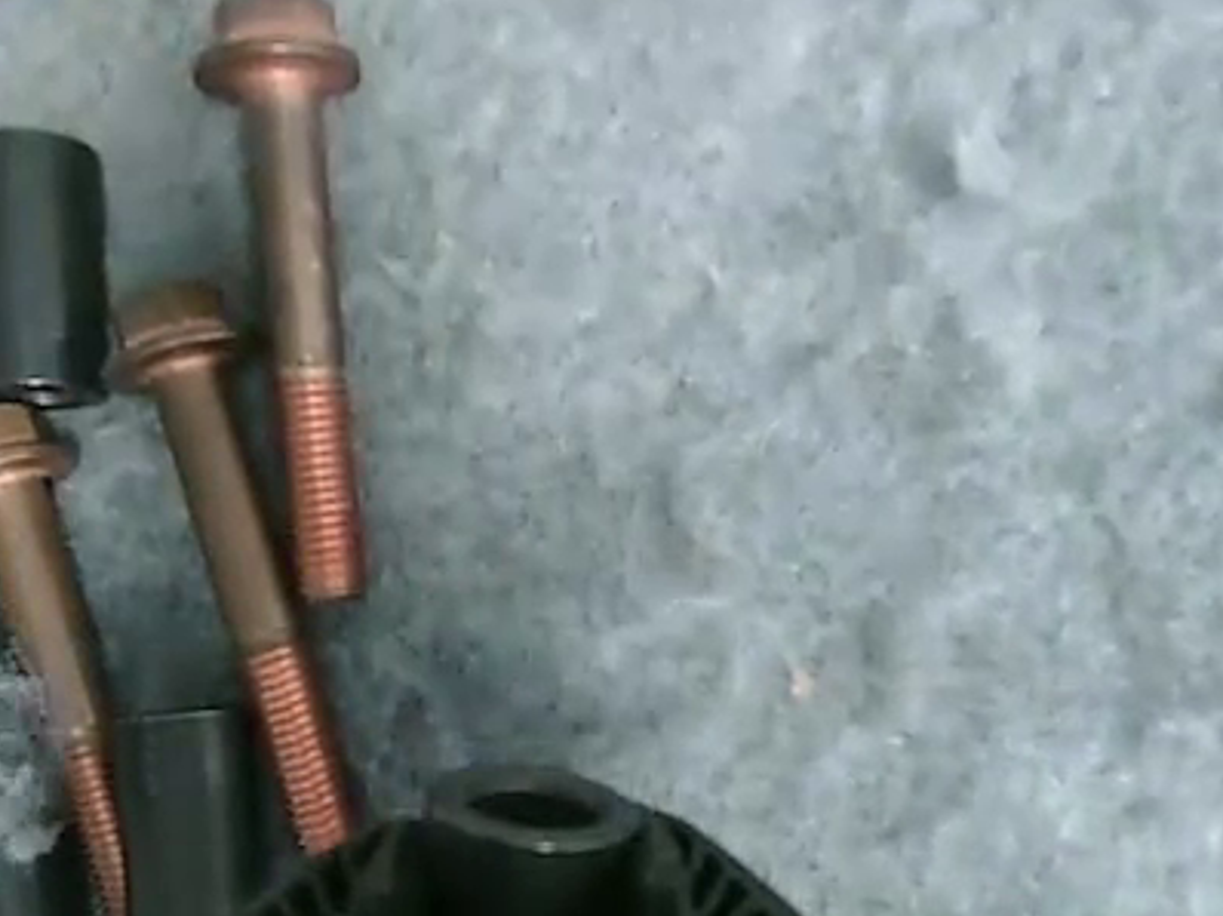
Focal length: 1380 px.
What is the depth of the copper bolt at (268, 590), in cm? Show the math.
Real size ≈ 6.6 cm
Endpoints: (154, 294), (343, 784)
Size in pixels = sqrt((343 - 154)^2 + (784 - 294)^2) = 525 px
Distance = focal length * real size / size in pixels = 1380 * 6.6 / 525 = 17.3 cm
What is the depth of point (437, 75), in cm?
17.6
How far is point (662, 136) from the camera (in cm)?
16.5
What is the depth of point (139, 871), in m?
0.17
